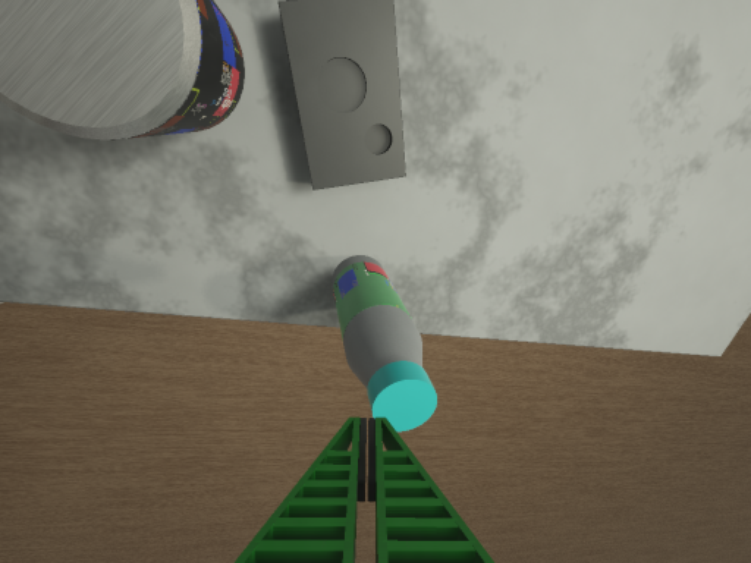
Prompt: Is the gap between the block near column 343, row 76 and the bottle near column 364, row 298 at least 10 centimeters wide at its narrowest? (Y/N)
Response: N

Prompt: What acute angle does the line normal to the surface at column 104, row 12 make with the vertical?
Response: 0°

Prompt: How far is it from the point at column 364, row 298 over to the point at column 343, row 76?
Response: 13 centimeters

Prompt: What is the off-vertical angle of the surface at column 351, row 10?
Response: 90°

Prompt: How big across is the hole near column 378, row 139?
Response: 2 centimeters

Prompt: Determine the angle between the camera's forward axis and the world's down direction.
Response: 27°

